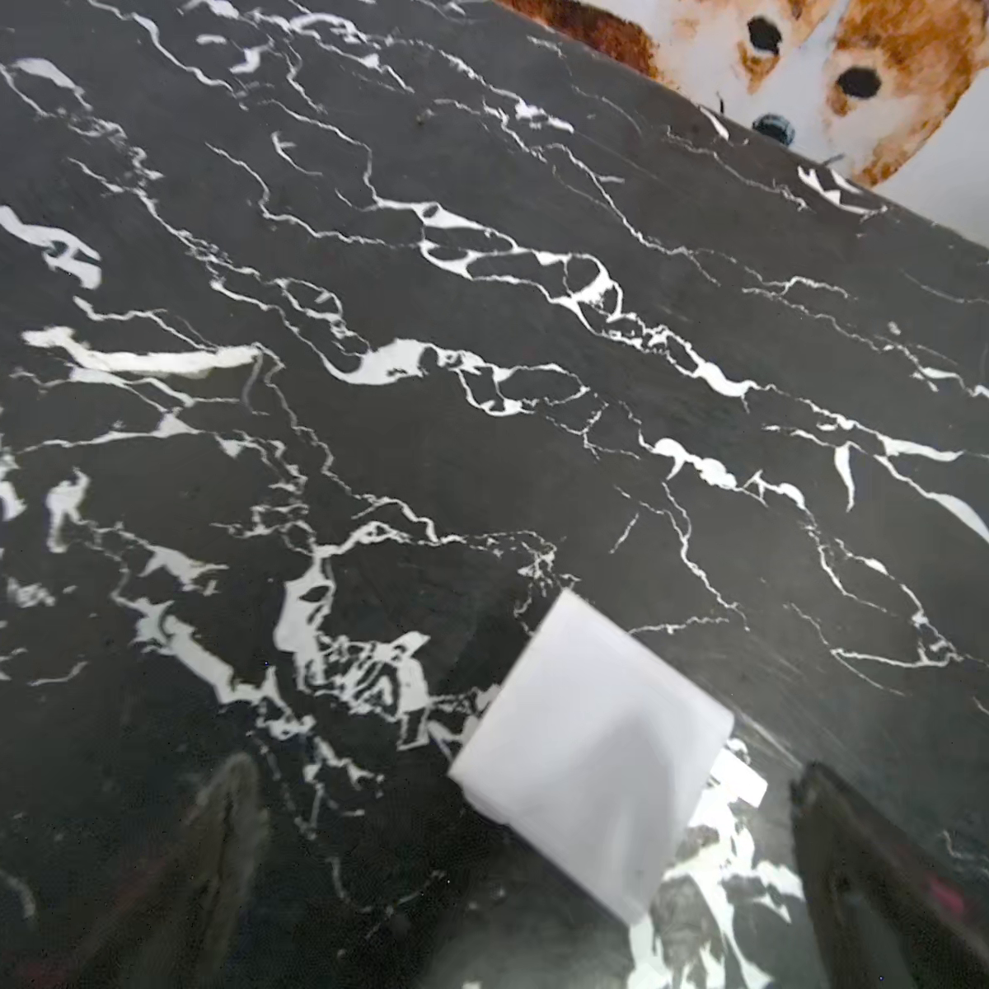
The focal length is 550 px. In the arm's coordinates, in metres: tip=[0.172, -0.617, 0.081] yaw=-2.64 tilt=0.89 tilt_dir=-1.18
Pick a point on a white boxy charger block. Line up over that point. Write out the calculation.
White boxy charger block: at (583, 764)
Where the gripper would land: (509, 784)
Error right in the image: about 0.016 m
Error up in the image: about 0.004 m
Image right, in the arm's axes = (cos(yaw), sin(yaw)) = (cos(-2.64), sin(-2.64)) = (-0.877, -0.481)
Image up, in the arm's axes = (-sin(yaw), cos(yaw)) = (0.481, -0.877)
Move = error right * image right + error up * image up = 0.016 * (-0.877, -0.481) + 0.004 * (0.481, -0.877) = (-0.012, -0.011) m
Target = tip + move = (0.172, -0.617) + (-0.012, -0.011) = (0.160, -0.628) m
Length of the move = sqrt((-0.012)^2 + (-0.011)^2) = 0.016 m
Lined up to begin with (within 0.02 m)? 0.016 < 0.02, so yes
